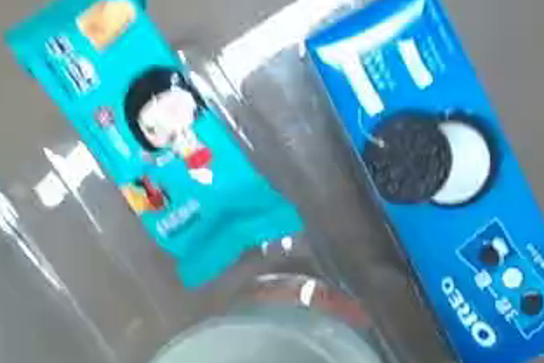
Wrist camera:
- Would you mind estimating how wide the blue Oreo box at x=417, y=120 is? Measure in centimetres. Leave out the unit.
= 6.1
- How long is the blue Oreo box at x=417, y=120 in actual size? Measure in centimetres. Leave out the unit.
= 17.3
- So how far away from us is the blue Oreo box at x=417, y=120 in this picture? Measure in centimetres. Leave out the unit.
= 29.0
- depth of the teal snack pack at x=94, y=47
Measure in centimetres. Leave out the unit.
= 24.7
